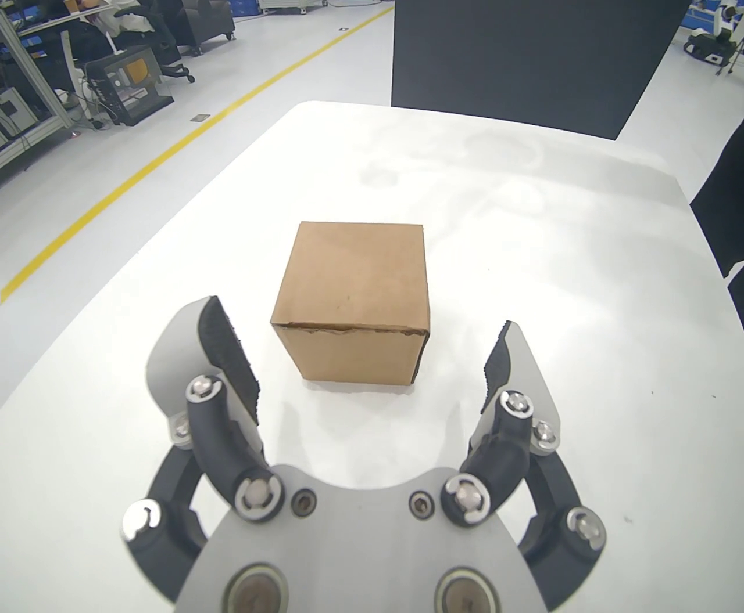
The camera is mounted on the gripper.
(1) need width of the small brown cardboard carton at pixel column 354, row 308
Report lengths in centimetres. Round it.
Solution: 8
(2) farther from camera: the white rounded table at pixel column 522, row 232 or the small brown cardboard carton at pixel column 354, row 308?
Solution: white rounded table
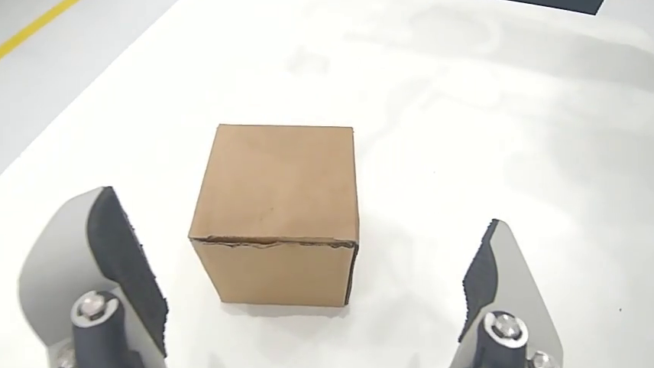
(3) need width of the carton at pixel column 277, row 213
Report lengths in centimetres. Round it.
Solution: 8
